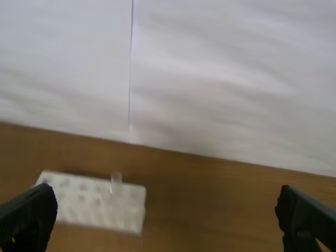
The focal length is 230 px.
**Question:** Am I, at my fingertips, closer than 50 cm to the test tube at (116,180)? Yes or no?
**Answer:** Yes

